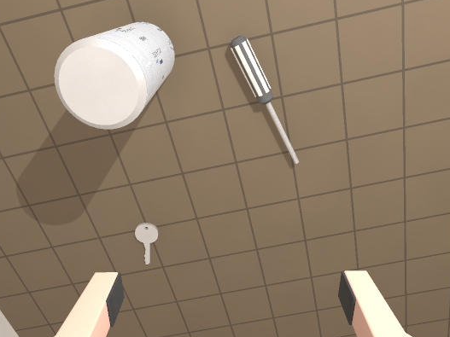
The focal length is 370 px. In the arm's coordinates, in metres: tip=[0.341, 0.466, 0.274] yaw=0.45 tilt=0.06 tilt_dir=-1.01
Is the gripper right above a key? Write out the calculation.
Key: pixel (147, 237)
Where the gripper would land: (229, 117)
Gap right in the image ≈ -0.094 m
Gap up in the image ≈ -0.140 m
Image right, in the arm's axes = (cos(yaw), sin(yaw)) = (cos(0.45), sin(0.45)) = (0.900, 0.435)
Image up, in the arm's axes = (-sin(yaw), cos(yaw)) = (-0.435, 0.900)
Move = gap right · image right + gap up · image up = -0.094 · (0.900, 0.435) + (-0.140) · (-0.435, 0.900) = (-0.024, -0.167) m
New position = tip + move = (0.341, 0.466) + (-0.024, -0.167) = (0.317, 0.299) m
Distance to move = √((-0.024)² + (-0.167)²) = 0.169 m
Lined up (within 0.02 m)? 0.169 ≥ 0.02, so no
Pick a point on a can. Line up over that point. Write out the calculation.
Can: pixel (114, 73)
Where the gripper would land: (229, 117)
Gap right in the image ≈ -0.065 m
Gap up in the image ≈ 0.067 m
Image right, in the arm's axes = (cos(yaw), sin(yaw)) = (cos(0.45), sin(0.45)) = (0.900, 0.435)
Image up, in the arm's axes = (-sin(yaw), cos(yaw)) = (-0.435, 0.900)
Move = gap right · image right + gap up · image up = -0.065 · (0.900, 0.435) + 0.067 · (-0.435, 0.900) = (-0.088, 0.032) m
New position = tip + move = (0.341, 0.466) + (-0.088, 0.032) = (0.253, 0.498) m
Distance to move = √((-0.088)² + 0.032²) = 0.094 m
Lined up before moving (within 0.02 m)? 0.094 ≥ 0.02, so no
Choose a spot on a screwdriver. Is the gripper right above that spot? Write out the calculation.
Screwdriver: pixel (258, 82)
Where the gripper would land: (229, 117)
Gap right in the image ≈ 0.025 m
Gap up in the image ≈ 0.037 m
Image right, in the arm's axes = (cos(yaw), sin(yaw)) = (cos(0.45), sin(0.45)) = (0.900, 0.435)
Image up, in the arm's axes = (-sin(yaw), cos(yaw)) = (-0.435, 0.900)
Move = gap right · image right + gap up · image up = 0.025 · (0.900, 0.435) + 0.037 · (-0.435, 0.900) = (0.006, 0.044) m
New position = tip + move = (0.341, 0.466) + (0.006, 0.044) = (0.347, 0.510) m
Distance to move = √(0.006² + 0.044²) = 0.044 m
Lined up (within 0.02 m)? 0.044 ≥ 0.02, so no
